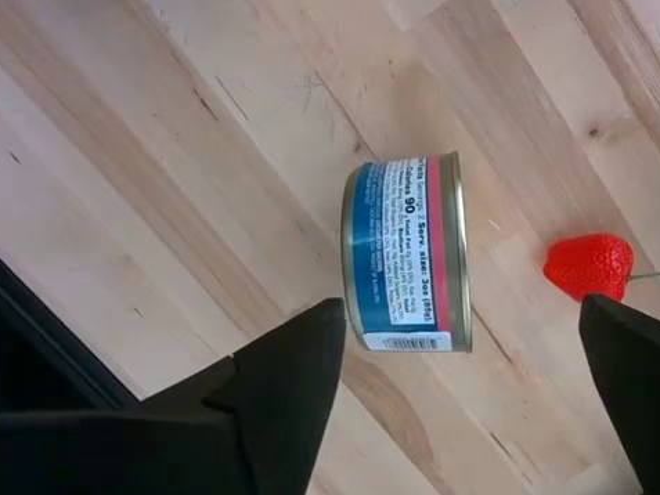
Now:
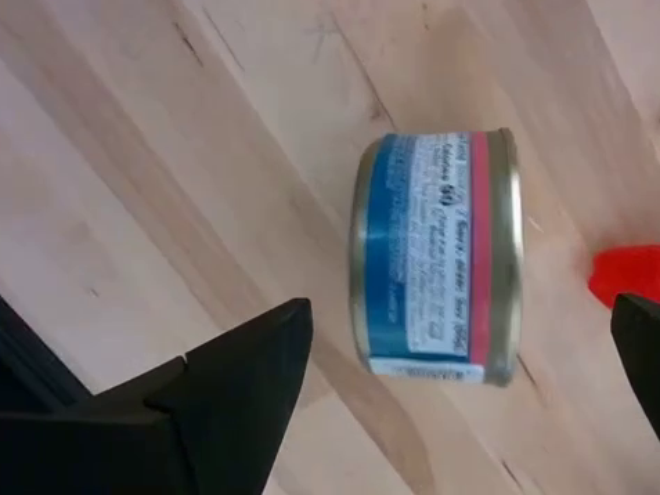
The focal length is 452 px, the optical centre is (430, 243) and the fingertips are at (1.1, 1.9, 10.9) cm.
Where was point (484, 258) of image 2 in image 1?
[439, 248]
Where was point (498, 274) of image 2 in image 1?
[450, 258]
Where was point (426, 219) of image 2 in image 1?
[396, 223]
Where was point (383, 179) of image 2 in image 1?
[363, 197]
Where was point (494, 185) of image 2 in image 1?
[444, 195]
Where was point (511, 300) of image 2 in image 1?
[462, 276]
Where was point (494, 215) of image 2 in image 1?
[445, 216]
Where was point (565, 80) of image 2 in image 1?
[507, 108]
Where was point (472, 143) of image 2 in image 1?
[427, 164]
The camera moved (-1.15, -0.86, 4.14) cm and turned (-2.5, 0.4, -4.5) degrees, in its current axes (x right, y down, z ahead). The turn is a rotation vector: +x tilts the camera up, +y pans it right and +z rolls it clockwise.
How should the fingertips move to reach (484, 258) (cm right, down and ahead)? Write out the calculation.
Match in image 1: (439, 248)
Lens distortion: small
With the camera's turn undone = (439, 248) rotated by (2.5, -0.4, 4.5) degrees = (436, 229)
Shift in x = 436 − 484 = -48 px
Pixels from centre = 436 − 430 = 6 px
Depth = (focal length × move right − pixels from centre × move ahead) ÷ shift = (452 × (-1.15) − 6 × 4.14) ÷ (-48) = (-519.8 − 24.84) ÷ (-48) = -544.64 ÷ (-48) = 11.3 cm
Right of the camera = (x − centre x) × depth ÷ focal length = (484 − 430) × 11.3 ÷ 452 = 1.4 cm
Down from the camera = (y − centre y) × depth ÷ focal length = (258 − 243) × 11.3 ÷ 452 = 0.4 cm
From the fingertips = (right, down, depth) − fingertips = (1.4, 0.4, 11.3) − (1.1, 1.9, 10.9) = (0.3, -1.5, 0.4) cm
Between the fingers? maybe
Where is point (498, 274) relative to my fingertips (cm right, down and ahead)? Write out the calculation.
Match in image 1: (450, 258)
Lens distortion: small
With the camera's turn undone = (450, 258) rotated by (2.5, -0.4, 4.5) degrees = (446, 240)
Shift in x = 446 − 498 = -52 px
Pixels from centre = 446 − 430 = 16 px
Depth = (focal length × move right − pixels from centre × move ahead) ÷ shift = (452 × (-1.15) − 16 × 4.14) ÷ (-52) = (-519.8 − 66.24) ÷ (-52) = -586.04 ÷ (-52) = 11.3 cm
Right of the camera = (x − centre x) × depth ÷ focal length = (498 − 430) × 11.3 ÷ 452 = 1.7 cm
Down from the camera = (y − centre y) × depth ÷ focal length = (274 − 243) × 11.3 ÷ 452 = 0.8 cm
From the fingertips = (right, down, depth) − fingertips = (1.7, 0.8, 11.3) − (1.1, 1.9, 10.9) = (0.6, -1.1, 0.4) cm
Between the fingers? maybe
